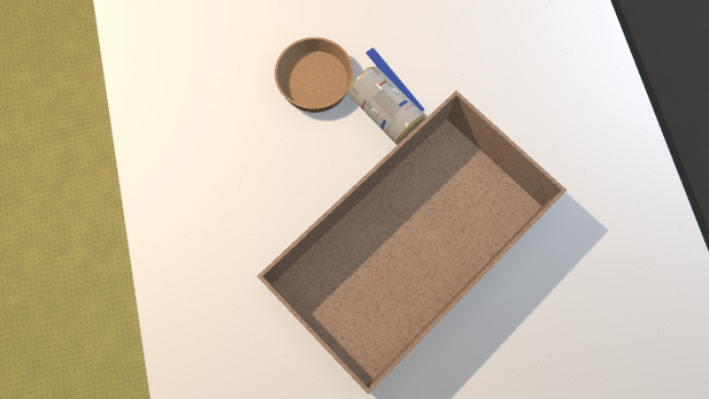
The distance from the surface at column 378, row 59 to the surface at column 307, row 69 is 0.125 meters.
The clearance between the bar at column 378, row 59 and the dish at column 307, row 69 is 0.042 meters.
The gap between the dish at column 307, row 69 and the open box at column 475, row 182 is 0.137 meters.
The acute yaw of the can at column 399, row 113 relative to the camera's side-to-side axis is 48°.
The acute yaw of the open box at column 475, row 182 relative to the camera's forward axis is 46°.
